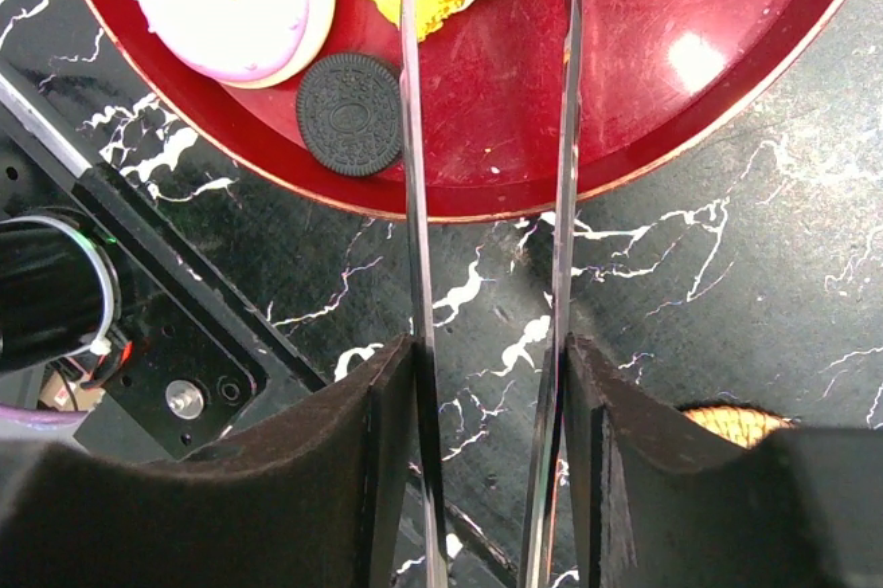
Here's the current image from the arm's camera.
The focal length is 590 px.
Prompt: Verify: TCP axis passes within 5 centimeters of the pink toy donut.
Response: Nope

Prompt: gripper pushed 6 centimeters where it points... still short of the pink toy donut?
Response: Yep

